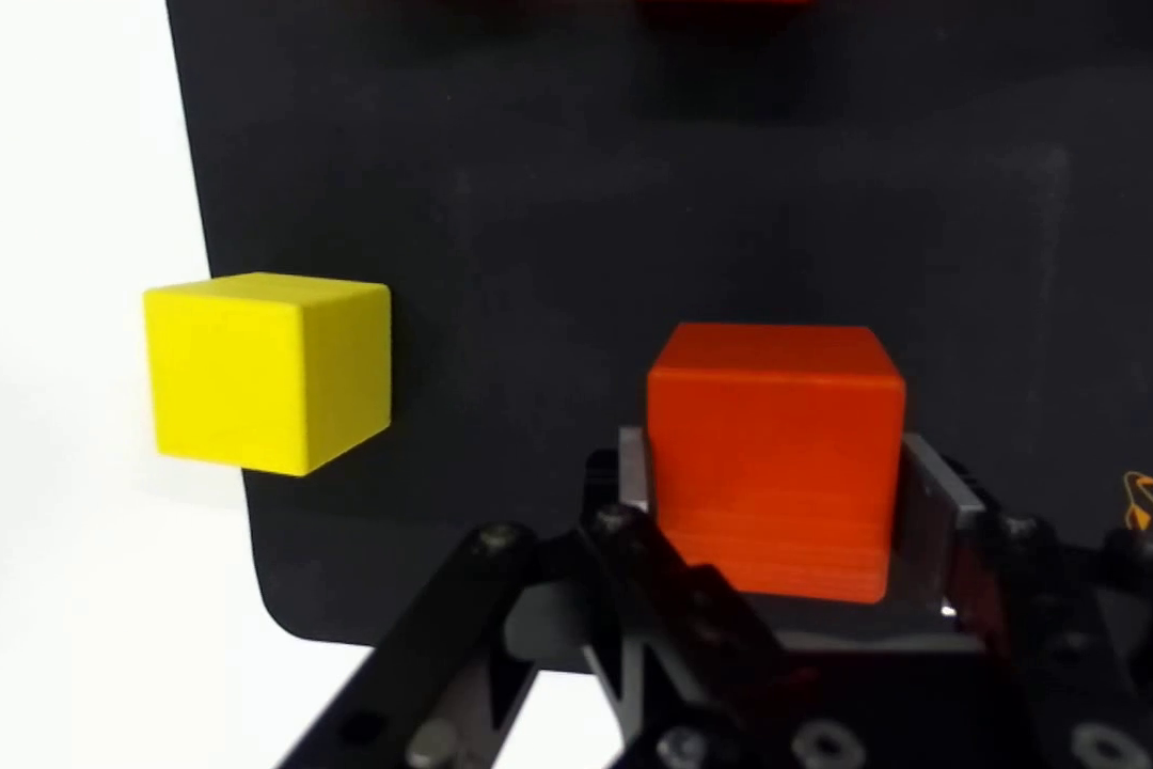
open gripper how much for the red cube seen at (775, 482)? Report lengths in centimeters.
5.0 centimeters.
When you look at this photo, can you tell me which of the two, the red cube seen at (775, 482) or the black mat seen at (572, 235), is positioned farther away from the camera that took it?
The black mat.
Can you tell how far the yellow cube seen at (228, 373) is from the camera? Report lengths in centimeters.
21.5 centimeters.
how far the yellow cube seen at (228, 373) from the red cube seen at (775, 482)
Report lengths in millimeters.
153 millimeters.
